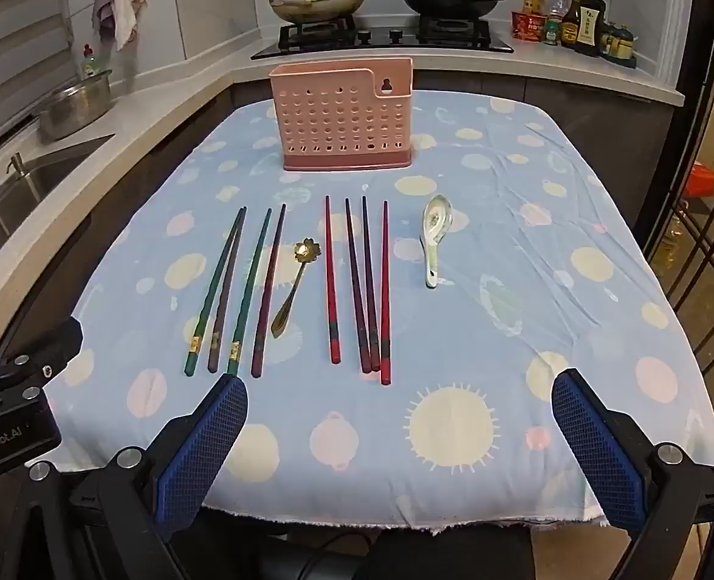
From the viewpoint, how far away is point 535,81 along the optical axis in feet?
2.591

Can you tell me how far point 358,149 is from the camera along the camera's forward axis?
0.488 m

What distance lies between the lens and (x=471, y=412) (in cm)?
25.6

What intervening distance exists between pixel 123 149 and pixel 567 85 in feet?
3.408

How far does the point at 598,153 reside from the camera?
90.2 centimetres

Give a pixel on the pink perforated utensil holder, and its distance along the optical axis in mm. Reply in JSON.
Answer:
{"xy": [341, 123], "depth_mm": 461}

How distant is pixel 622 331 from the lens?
284 millimetres

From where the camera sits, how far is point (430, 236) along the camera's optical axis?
0.388 m

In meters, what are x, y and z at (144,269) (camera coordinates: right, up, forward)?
(-0.254, 0.021, 0.399)

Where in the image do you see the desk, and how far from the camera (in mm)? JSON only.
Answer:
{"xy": [599, 350], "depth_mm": 274}

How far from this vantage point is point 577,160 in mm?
501

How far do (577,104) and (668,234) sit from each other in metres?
0.580

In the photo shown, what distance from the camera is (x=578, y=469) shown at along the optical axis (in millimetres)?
212

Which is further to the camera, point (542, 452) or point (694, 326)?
point (694, 326)

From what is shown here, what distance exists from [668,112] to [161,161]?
1.349 m

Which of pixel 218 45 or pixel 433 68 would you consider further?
pixel 218 45

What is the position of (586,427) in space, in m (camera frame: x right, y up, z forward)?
(0.060, -0.038, 0.083)

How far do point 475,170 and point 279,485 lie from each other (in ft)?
1.467

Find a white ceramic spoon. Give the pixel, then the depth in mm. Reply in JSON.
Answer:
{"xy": [432, 238], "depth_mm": 388}

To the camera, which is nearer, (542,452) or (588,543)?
(542,452)

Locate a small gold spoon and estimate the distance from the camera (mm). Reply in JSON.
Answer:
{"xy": [292, 290], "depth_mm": 358}
